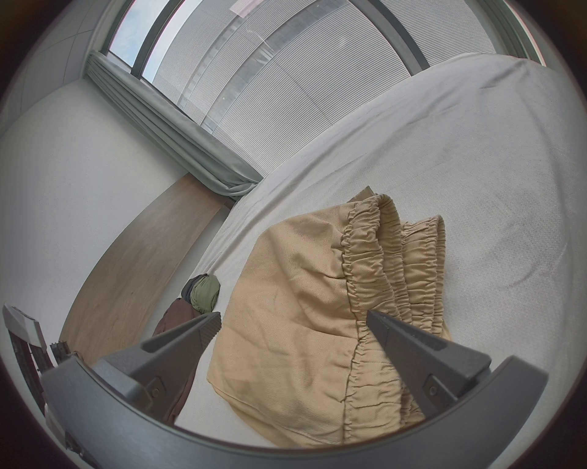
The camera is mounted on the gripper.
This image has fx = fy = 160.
point column 264, row 241 camera distance = 23.3 cm
point column 259, row 180 z-depth = 118.8 cm
camera range to point column 300, row 151 = 86.1 cm
point column 236, row 220 camera range = 78.9 cm
point column 242, row 143 vs point column 433, row 295 nearer camera = point column 433, row 295
camera-to-point column 191, row 156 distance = 96.4 cm
